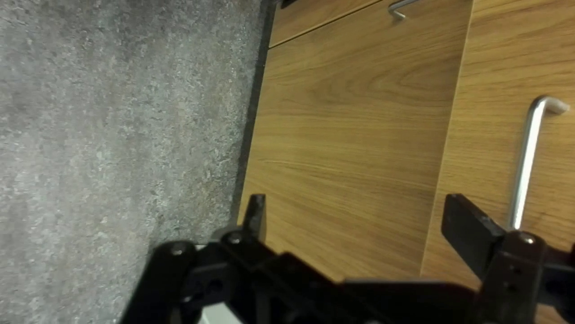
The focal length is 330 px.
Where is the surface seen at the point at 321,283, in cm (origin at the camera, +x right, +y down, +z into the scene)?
(0.9, 3.2, 8.7)

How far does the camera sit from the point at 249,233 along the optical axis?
0.396 feet

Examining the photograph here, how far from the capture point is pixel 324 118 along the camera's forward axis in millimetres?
550

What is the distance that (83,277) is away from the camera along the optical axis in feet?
2.638

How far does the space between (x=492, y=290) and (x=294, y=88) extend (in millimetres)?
607

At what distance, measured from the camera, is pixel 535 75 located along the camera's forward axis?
262 mm

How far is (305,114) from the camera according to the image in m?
0.607

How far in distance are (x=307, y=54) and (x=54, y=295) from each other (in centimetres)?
80.4

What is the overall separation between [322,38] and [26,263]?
2.653 feet

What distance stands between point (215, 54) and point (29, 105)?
16.97 inches

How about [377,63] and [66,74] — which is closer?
[377,63]

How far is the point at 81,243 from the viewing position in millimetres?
793

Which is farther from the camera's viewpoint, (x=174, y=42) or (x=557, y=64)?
(x=174, y=42)

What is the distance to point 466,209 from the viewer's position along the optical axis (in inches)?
5.45

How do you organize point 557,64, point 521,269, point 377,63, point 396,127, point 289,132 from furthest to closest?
point 289,132 → point 377,63 → point 396,127 → point 557,64 → point 521,269

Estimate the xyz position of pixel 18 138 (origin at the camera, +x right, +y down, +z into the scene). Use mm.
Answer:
(-582, -52, 710)

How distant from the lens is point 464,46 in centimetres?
32.3
